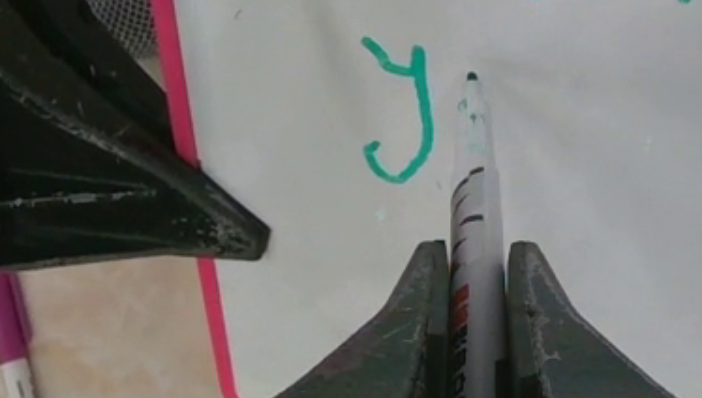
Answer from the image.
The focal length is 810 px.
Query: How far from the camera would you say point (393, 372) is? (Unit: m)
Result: ~0.085 meters.
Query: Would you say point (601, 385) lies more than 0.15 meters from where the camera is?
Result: No.
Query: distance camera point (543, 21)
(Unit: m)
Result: ~0.177 meters.
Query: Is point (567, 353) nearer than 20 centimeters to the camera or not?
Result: Yes.
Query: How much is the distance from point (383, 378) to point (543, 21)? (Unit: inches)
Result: ~4.6 inches.
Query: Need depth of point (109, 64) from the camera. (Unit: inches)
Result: ~9.4 inches.
